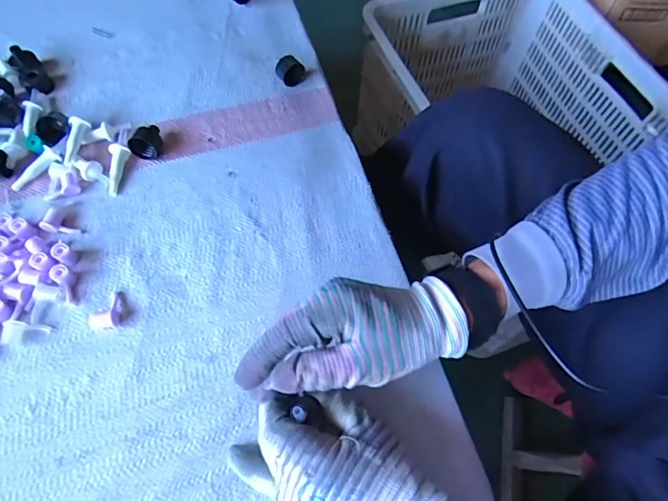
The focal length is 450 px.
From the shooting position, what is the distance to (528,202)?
46.5 cm

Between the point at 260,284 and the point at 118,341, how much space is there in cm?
13.5

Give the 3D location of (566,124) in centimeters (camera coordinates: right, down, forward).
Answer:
(50.3, -27.4, 98.1)

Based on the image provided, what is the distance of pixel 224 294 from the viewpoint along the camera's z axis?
1.409 ft

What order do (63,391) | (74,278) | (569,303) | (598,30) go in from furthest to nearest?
(598,30) > (74,278) > (63,391) > (569,303)

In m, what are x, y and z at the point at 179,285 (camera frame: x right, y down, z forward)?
(-0.147, 0.033, 0.433)

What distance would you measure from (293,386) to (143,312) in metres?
0.20

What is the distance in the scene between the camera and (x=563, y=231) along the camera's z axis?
0.32 meters

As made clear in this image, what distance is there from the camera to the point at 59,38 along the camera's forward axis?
1.967 ft

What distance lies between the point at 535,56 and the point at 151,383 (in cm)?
104.7

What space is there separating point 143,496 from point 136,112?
0.41 meters

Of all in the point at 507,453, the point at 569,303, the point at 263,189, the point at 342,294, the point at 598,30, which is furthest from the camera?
the point at 598,30

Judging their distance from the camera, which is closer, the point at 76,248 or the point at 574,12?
the point at 76,248

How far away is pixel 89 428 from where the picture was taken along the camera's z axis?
370 millimetres

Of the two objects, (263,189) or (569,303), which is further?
(263,189)

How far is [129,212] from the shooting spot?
471 millimetres

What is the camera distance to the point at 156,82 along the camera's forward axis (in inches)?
22.06

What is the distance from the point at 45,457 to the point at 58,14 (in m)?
0.59

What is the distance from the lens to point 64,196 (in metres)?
0.47

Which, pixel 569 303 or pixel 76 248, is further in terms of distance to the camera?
pixel 76 248

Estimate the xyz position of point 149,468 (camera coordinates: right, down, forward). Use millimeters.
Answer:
(-146, 172, 358)

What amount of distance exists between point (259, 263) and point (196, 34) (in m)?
0.37

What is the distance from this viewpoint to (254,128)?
0.53m
